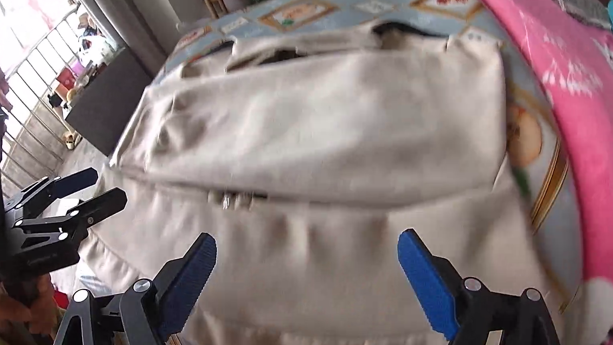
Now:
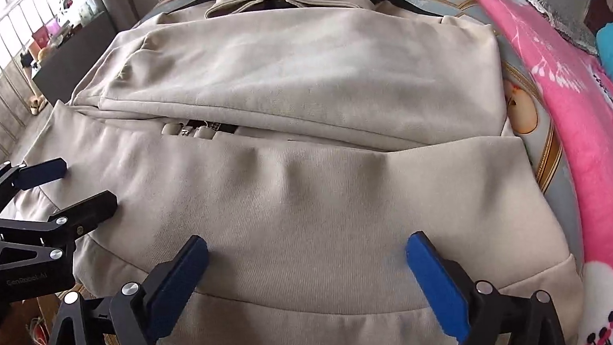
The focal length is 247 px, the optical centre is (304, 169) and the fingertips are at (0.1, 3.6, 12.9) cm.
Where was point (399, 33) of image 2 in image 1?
[404, 74]
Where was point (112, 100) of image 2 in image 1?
[157, 169]
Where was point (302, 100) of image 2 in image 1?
[317, 173]
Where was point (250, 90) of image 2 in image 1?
[275, 163]
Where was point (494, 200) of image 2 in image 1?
[482, 249]
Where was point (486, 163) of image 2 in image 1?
[474, 217]
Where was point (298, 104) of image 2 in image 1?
[314, 177]
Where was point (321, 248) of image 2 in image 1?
[334, 292]
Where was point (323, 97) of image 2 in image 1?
[334, 167]
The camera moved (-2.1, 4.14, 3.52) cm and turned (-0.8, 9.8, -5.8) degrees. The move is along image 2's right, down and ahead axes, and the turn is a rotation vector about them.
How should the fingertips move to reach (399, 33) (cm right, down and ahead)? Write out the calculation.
Match in image 1: (404, 74)
Lens distortion: too large to triangulate
Depth by eye ≈ 20.0 cm
Right of the camera ≈ 9.2 cm
Down from the camera ≈ -13.1 cm
Offset = (right, down, depth) - fingertips = (9.2, -13.1, 20.0) - (0.1, 3.6, 12.9) = (9.1, -16.7, 7.1) cm
Between the fingers? no
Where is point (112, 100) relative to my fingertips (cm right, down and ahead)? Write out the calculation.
Match in image 1: (157, 169)
Lens distortion: too large to triangulate
Depth by eye ≈ 17.3 cm
Right of the camera ≈ -18.0 cm
Down from the camera ≈ -6.4 cm
Offset = (right, down, depth) - fingertips = (-18.0, -6.4, 17.3) - (0.1, 3.6, 12.9) = (-18.1, -10.0, 4.4) cm
Between the fingers? no
